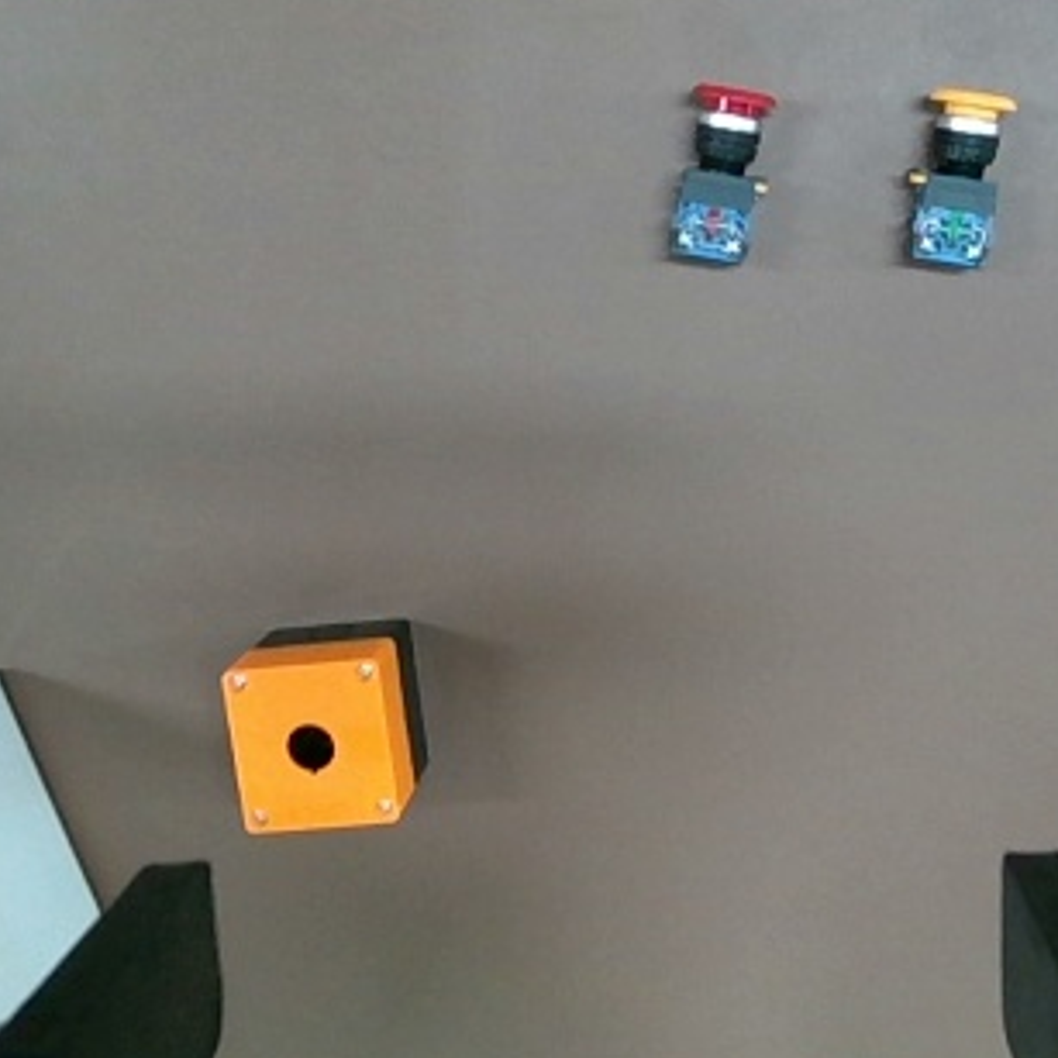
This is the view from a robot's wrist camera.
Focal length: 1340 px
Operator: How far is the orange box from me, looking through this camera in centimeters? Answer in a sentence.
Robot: Seen from the camera, the orange box lies at a depth of 59.4 cm.
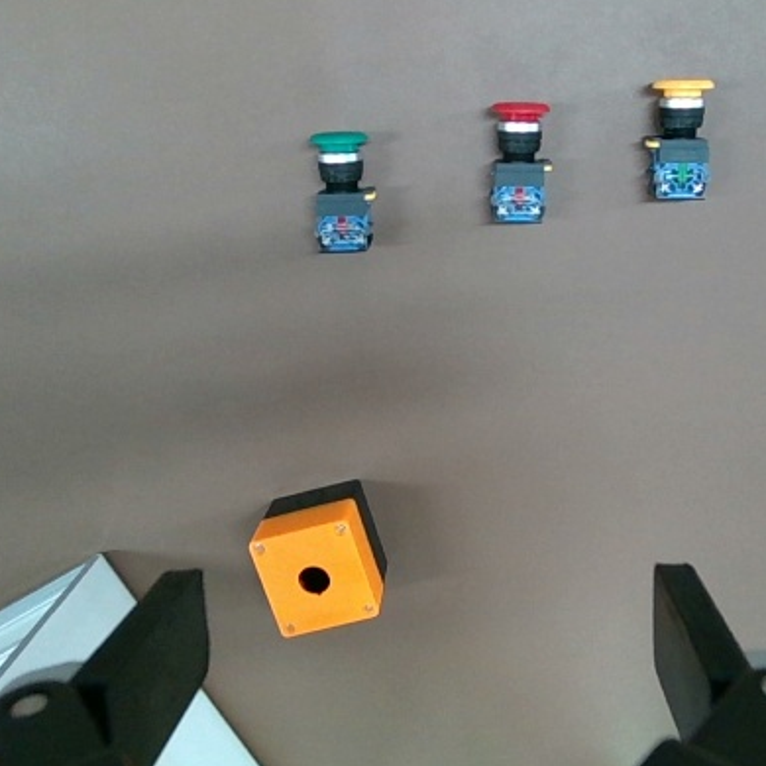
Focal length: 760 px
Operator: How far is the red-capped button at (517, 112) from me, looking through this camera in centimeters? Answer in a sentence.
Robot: Seen from the camera, the red-capped button at (517, 112) lies at a depth of 48.8 cm.
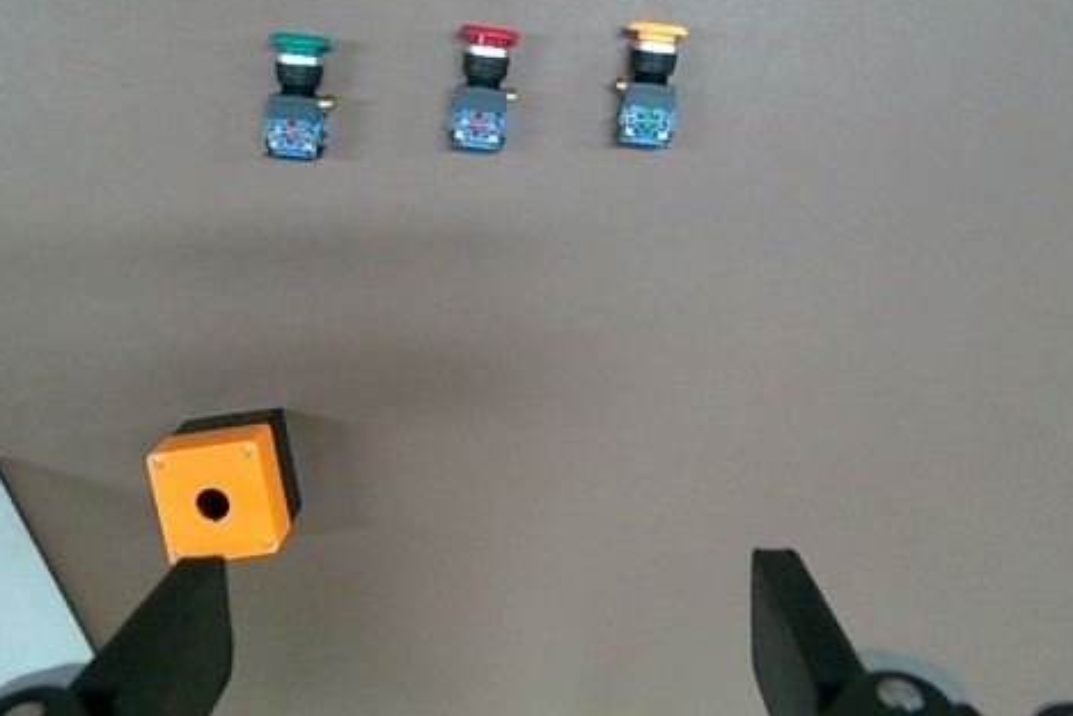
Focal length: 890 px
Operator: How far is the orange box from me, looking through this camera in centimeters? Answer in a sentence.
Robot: Seen from the camera, the orange box lies at a depth of 56.2 cm.
